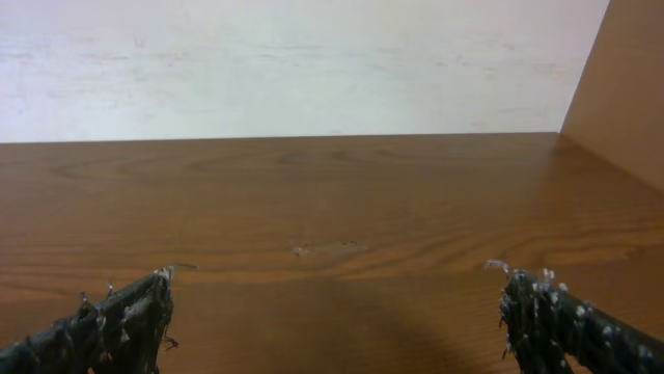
Estimate the camera's range to the spot at <276, 75>.
A) 0.85m
B) 1.26m
C) 0.38m
D) 0.57m
D
Quick one: depth of the spot at <554, 342>?
A) 0.05m
B) 0.08m
B
Find the distance between the spot at <620, 80> and the camera.
A) 0.25m
B) 0.56m
B
Say the depth of the spot at <286, 115>.
A) 1.21m
B) 0.31m
C) 0.15m
D) 0.61m
D
Measure how far the spot at <286, 115> and the spot at <352, 186> are from each other.
A) 0.39m
B) 0.73m
C) 0.21m
C
